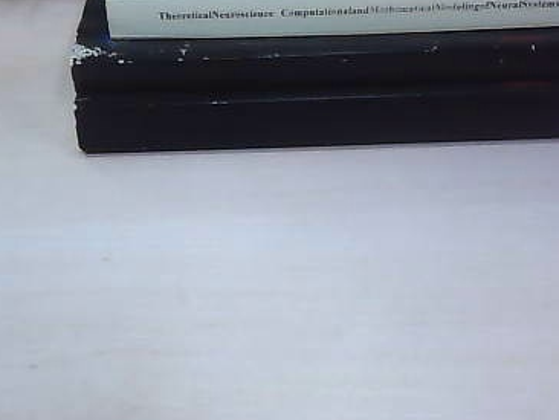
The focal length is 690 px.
**Question:** For my depth test, please say which of the point at (34, 72) and the point at (319, 0) is the farther object.
**Answer:** The point at (34, 72)

**Question:** what's the real distance the point at (393, 300) to the point at (318, 78)
**Answer:** 133mm

**Question:** Tell me the distance between the point at (80, 226) and the point at (34, 72).
**Answer:** 167mm

**Question:** The point at (318, 78) and the point at (393, 300): which of them is farther from the lens?
**Answer:** The point at (318, 78)

**Question:** Quick one: the point at (69, 281) nearer the lens than the point at (330, 155)?
**Answer:** Yes

**Question:** Along the viewing direction, how far away is the point at (80, 226)?
**Answer:** 314mm

